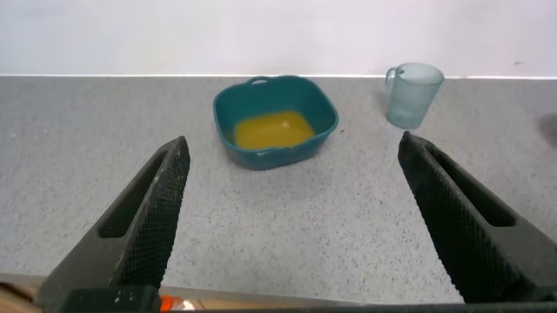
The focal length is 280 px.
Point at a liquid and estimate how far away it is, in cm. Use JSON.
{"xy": [279, 129], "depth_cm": 59.7}
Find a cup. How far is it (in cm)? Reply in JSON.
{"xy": [406, 94], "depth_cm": 52.2}
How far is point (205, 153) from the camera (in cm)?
55.7
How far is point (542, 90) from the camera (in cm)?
64.3
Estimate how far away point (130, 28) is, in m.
0.710
